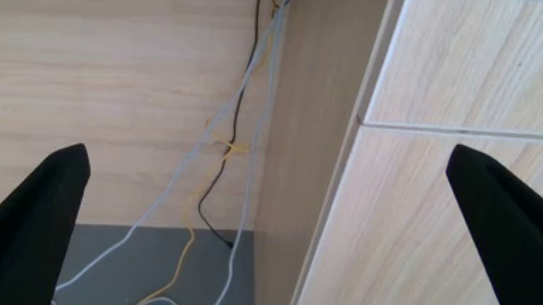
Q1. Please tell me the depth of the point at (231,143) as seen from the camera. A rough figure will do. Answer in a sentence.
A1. It's 1.14 m away.

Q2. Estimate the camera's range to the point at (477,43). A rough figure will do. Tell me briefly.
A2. Depth: 0.34 m.

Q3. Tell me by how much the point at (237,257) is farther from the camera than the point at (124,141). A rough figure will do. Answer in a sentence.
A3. Depth difference is 0.17 m.

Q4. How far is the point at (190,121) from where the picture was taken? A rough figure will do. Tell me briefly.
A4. 1.09 m from the camera.

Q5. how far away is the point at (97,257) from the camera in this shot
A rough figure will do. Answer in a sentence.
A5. Its depth is about 1.26 m.

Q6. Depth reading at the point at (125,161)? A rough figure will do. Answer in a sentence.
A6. I'd say 1.17 m.

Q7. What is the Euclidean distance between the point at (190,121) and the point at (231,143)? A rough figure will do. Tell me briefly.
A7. Roughly 0.11 m.

